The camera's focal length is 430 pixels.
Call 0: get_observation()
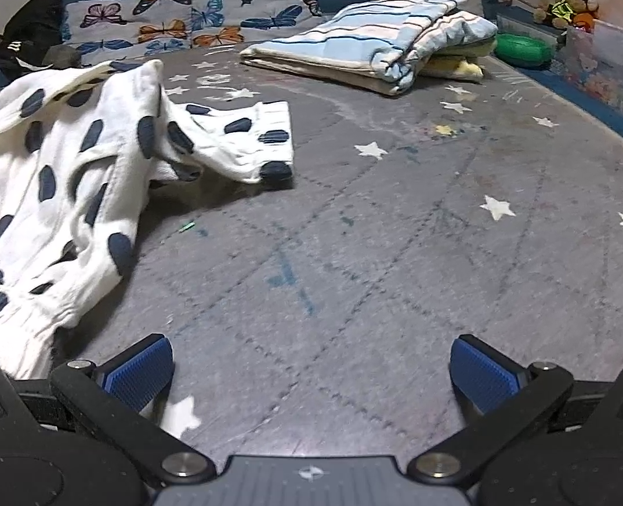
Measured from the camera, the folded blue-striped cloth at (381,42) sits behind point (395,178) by 0.11 meters.
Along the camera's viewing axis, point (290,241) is 0.21 meters out.
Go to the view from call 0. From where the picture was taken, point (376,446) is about 0.13 meters away.
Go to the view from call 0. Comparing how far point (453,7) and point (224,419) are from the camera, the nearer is point (224,419).
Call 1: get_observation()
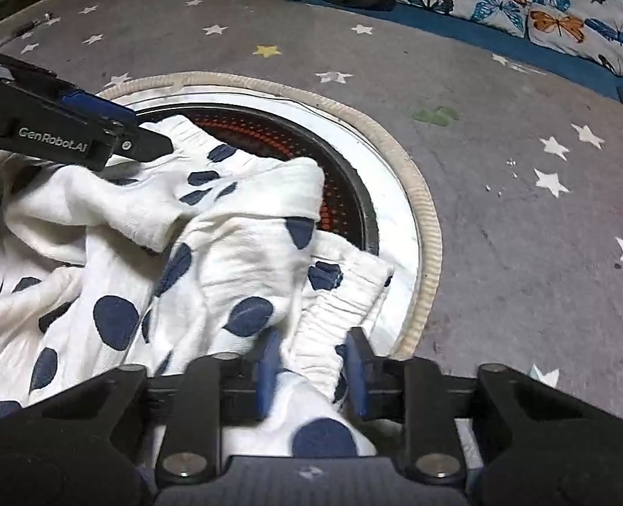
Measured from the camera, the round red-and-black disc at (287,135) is 0.27 meters away.
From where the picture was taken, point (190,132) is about 0.26 meters away.
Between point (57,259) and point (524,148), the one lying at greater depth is point (524,148).
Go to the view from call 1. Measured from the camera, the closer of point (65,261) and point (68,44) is point (65,261).
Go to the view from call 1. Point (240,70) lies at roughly 0.32 meters from the camera.
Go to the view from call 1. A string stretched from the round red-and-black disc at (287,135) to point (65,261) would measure 0.16 meters.
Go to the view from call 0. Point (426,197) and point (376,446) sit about 0.15 meters from each other.
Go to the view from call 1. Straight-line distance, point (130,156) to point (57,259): 0.07 meters.
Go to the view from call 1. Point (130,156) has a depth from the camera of 0.21 meters.
